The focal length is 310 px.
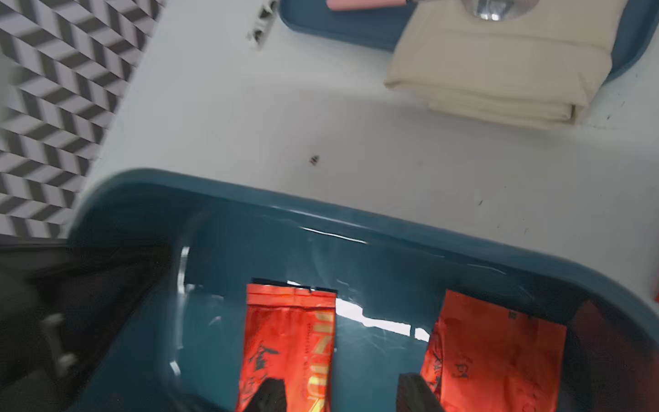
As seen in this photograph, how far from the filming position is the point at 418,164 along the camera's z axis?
0.791 ft

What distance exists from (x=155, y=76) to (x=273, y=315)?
1.160 feet

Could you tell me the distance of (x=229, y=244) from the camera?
0.549 ft

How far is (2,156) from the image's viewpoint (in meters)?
0.36

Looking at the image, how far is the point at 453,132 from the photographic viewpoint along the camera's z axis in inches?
9.40

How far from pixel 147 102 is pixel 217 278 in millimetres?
305

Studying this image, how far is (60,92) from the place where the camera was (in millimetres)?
391

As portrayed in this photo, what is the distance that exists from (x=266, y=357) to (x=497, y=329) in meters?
0.12

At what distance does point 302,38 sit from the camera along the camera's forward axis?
0.31m

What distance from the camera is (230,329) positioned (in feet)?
0.62

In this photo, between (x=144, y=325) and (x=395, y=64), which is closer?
(x=144, y=325)

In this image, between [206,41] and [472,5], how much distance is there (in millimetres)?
288

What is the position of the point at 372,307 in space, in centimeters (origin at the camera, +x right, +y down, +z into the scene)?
(2.4, 5.4, 17.5)

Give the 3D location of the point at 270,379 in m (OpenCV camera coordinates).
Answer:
(-0.017, 0.047, 0.088)

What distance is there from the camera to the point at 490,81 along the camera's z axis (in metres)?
0.21

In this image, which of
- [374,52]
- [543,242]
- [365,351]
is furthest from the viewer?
[374,52]

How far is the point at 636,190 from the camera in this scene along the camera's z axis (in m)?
0.20

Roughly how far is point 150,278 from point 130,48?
41.8 cm

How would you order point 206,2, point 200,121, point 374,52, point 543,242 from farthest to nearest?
point 206,2, point 200,121, point 374,52, point 543,242

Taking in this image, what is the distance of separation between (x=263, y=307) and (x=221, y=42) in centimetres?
30.4

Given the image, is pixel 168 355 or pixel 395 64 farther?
pixel 395 64

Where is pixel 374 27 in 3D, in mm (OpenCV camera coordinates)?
(40, -149, 278)
